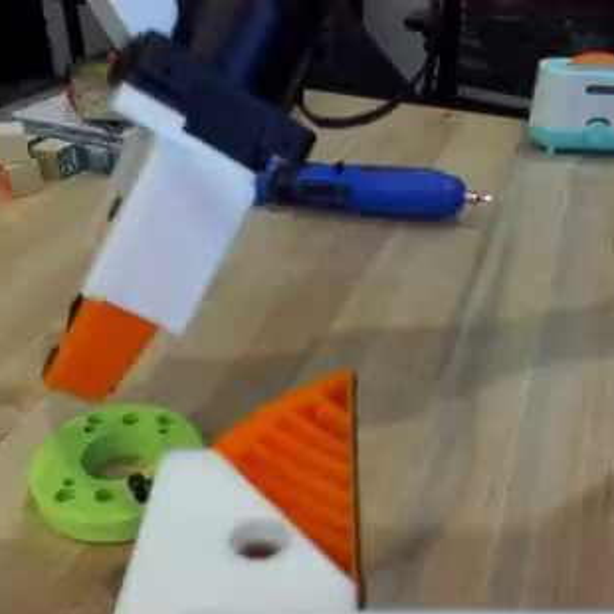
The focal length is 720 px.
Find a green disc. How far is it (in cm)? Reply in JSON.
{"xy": [111, 442], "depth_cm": 39.5}
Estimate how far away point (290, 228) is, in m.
0.644
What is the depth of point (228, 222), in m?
0.256
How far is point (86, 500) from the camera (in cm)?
35.3
